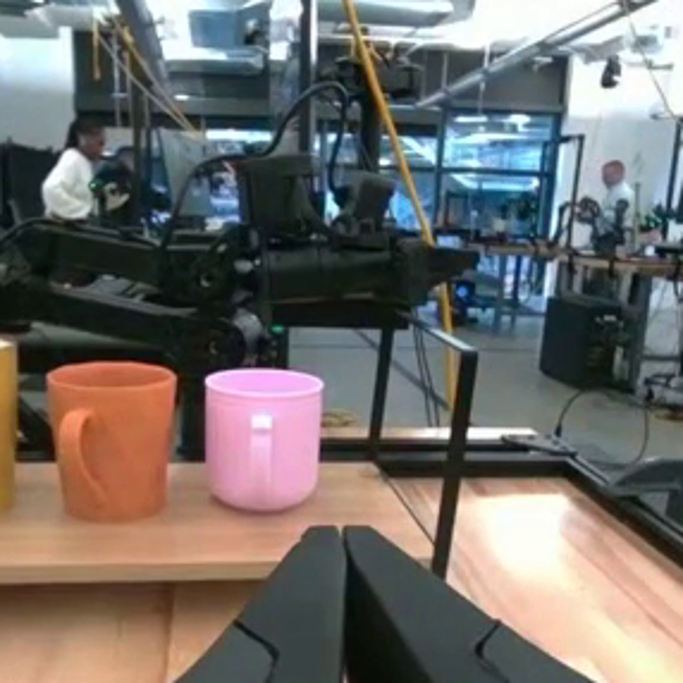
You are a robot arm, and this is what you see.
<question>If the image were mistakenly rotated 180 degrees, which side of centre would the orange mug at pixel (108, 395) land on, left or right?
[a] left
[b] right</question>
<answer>[b] right</answer>
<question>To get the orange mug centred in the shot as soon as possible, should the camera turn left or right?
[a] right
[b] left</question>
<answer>[b] left</answer>
